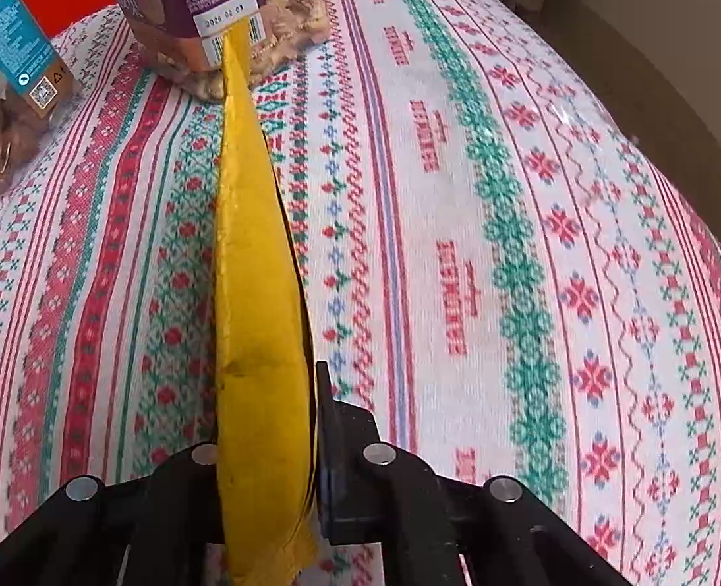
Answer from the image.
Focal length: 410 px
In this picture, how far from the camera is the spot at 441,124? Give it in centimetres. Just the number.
16.2
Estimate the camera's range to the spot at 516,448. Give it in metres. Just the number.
0.116
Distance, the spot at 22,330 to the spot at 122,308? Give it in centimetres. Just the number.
5.8
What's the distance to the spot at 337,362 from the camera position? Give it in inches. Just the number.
5.1
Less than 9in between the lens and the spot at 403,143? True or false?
True
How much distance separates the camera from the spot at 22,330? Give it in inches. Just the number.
5.3
